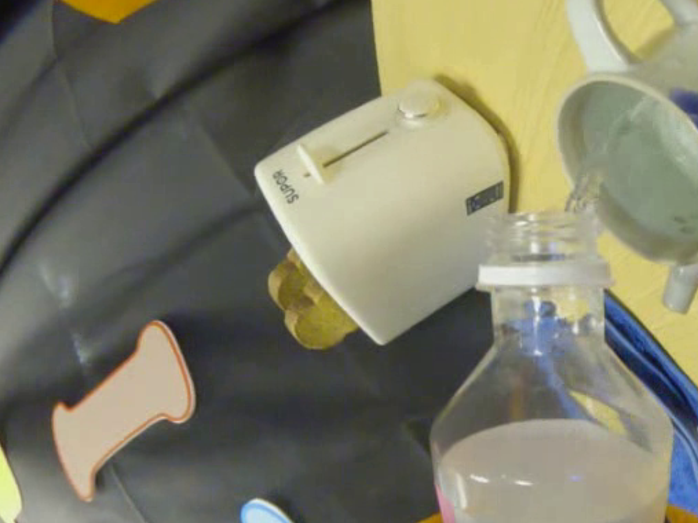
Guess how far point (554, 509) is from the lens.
6.8 cm
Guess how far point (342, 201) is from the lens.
25.6 cm
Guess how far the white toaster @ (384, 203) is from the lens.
25.9 cm
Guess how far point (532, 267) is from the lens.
8.8 cm
